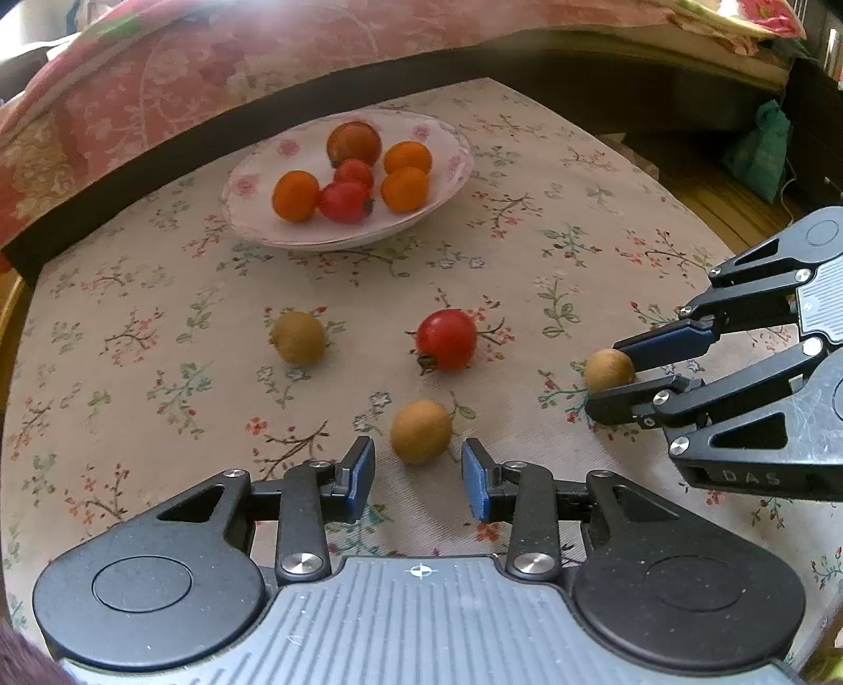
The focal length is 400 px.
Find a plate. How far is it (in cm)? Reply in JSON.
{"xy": [296, 148], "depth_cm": 29.2}
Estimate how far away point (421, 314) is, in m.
0.215
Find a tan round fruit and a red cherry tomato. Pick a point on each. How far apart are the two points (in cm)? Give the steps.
Tan round fruit: pixel (420, 436), depth ≈ 15.6 cm
Red cherry tomato: pixel (352, 169), depth ≈ 24.7 cm
Gap across the image ≈ 16.7 cm
Depth gap = 24.7 - 15.6 = 9.1 cm
Distance = √(gap across the image² + depth gap²) = √(16.7² + 9.1²) = 19.0 cm
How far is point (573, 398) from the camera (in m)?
0.183
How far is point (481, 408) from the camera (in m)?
0.184
